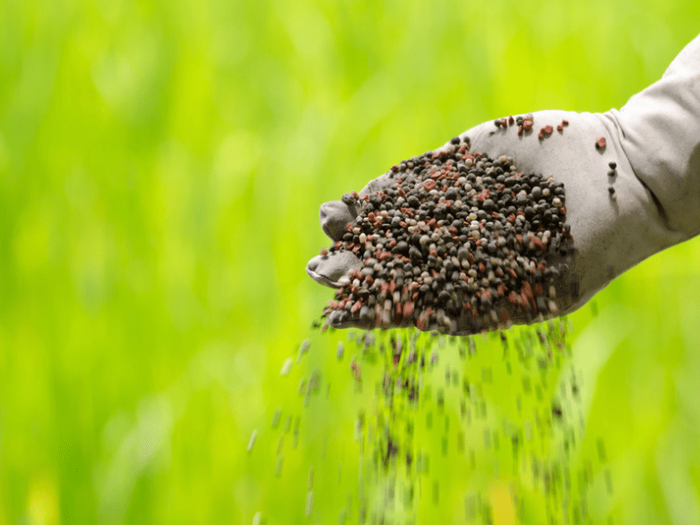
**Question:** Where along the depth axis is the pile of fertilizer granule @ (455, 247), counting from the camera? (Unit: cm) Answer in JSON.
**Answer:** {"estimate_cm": 44.5}

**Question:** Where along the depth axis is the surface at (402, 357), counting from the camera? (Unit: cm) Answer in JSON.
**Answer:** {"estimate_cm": 48.2}

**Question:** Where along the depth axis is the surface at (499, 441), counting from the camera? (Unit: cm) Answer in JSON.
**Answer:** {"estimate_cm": 52.9}

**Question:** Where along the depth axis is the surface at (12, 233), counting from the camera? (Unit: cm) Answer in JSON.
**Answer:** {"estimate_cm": 60.1}

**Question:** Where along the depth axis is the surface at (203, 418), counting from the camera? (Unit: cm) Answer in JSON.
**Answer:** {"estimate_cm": 54.2}

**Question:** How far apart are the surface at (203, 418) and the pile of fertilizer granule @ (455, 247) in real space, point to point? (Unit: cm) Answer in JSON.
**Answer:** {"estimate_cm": 19.9}

